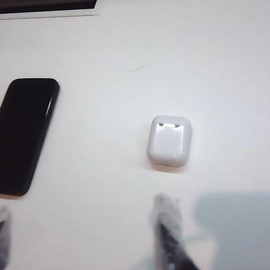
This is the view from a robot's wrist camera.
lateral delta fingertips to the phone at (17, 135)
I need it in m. 0.118 meters to the left.
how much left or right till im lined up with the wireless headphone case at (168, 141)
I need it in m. 0.068 meters to the right.
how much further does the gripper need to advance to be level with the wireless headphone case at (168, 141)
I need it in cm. About 20.0 centimeters.
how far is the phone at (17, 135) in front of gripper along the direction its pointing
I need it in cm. About 25.7 centimeters.
